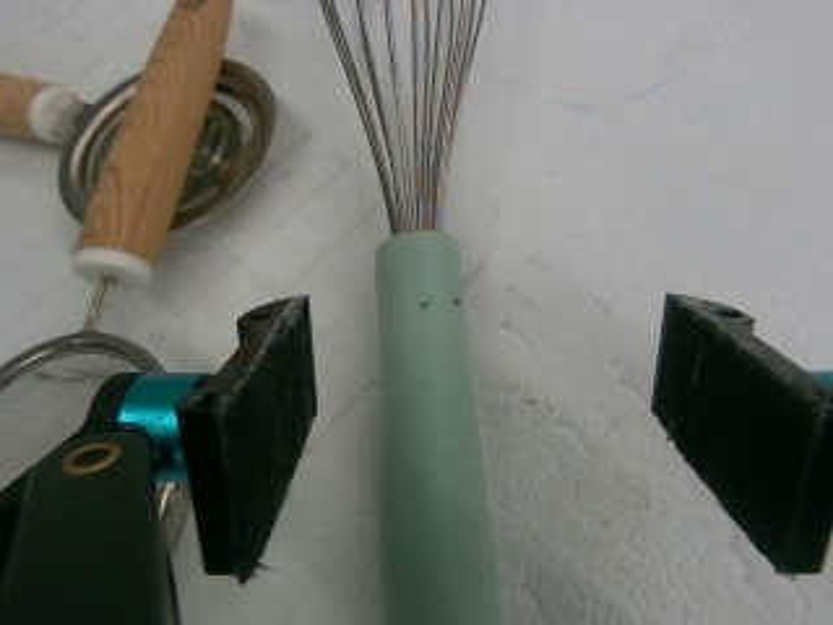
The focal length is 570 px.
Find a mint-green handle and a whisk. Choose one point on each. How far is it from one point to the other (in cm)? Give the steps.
Mint-green handle: pixel (436, 519), depth ≈ 11.4 cm
Whisk: pixel (409, 76), depth ≈ 19.7 cm
Offset across the image ≈ 12.4 cm
Depth offset = 19.7 - 11.4 = 8.3 cm
Distance = sqrt(offset across the image^2 + depth offset^2) = sqrt(12.4^2 + 8.3^2) = 14.9 cm
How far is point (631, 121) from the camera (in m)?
0.177
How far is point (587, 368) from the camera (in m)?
0.144
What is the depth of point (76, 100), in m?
0.191
